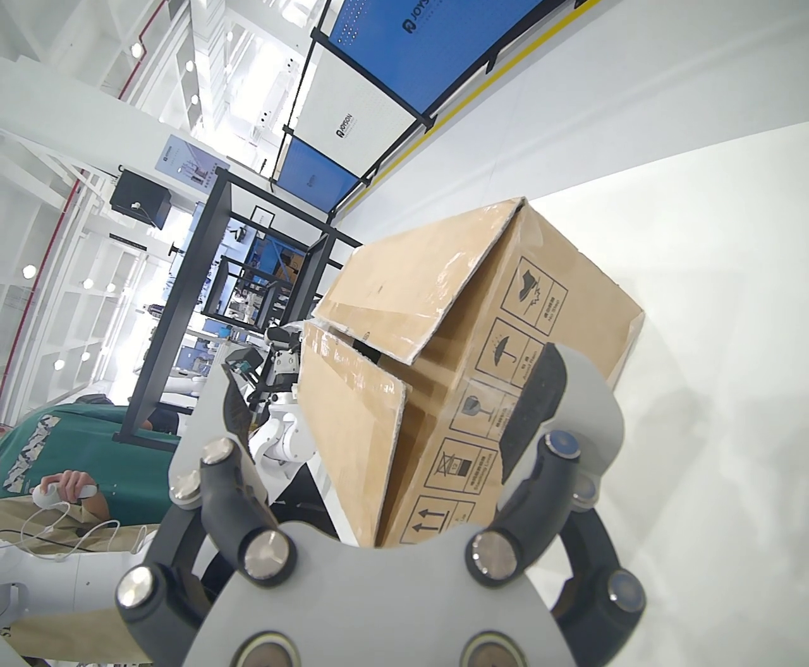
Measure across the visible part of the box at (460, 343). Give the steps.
True size ≈ 24.3 cm
Edges: (334, 484), (560, 233)
Apparent size = √((560 − 334)² + (484 − 233)²) = 338 px
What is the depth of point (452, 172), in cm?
208.2
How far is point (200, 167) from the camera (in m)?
2.830
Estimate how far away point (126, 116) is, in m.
2.519
